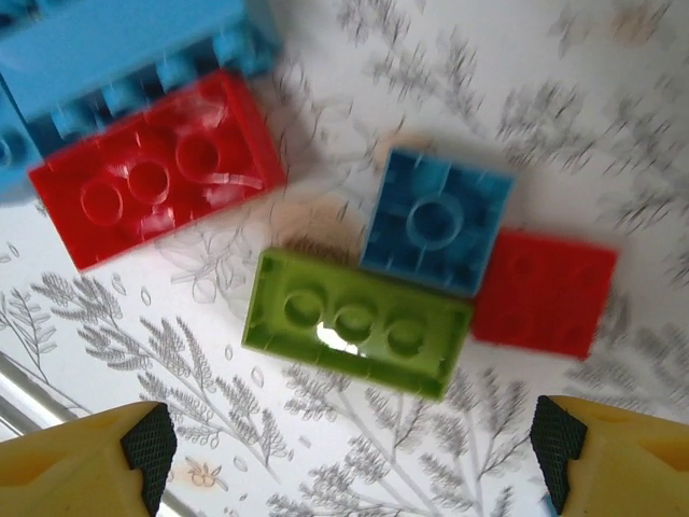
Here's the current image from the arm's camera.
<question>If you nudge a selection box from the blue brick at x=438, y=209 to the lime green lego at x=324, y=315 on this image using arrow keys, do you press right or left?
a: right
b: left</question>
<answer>b</answer>
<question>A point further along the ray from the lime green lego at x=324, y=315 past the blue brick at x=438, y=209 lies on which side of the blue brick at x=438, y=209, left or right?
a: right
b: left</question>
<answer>a</answer>
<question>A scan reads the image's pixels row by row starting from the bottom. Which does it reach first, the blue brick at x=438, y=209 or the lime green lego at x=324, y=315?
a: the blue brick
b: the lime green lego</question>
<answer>b</answer>
